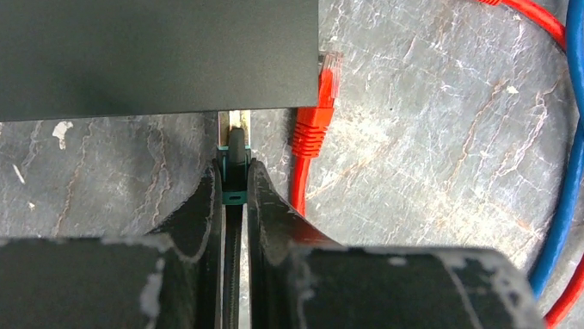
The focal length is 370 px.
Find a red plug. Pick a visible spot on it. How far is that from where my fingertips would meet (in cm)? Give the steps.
Where the fingertips would meet: pixel (237, 170), depth ≈ 14.9 cm
Red plug: pixel (304, 139), depth ≈ 14.7 cm
Ahead = object depth − fingertip depth = 14.7 − 14.9 = -0.2 cm
Right of the fingertips ≈ 2.6 cm
Down from the fingertips ≈ -1.2 cm
Straight-line distance = √(ahead² + right² + down²) = √((-0.2)² + 2.6² + (-1.2)²) = 2.9 cm
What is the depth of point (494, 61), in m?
0.17
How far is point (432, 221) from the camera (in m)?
0.18
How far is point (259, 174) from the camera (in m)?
0.12
